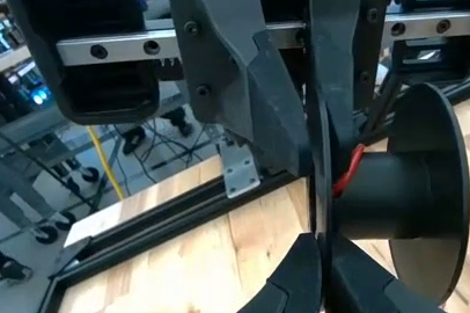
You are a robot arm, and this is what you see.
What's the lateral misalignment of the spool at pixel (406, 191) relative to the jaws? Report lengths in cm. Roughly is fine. Estimate: 3 cm right.
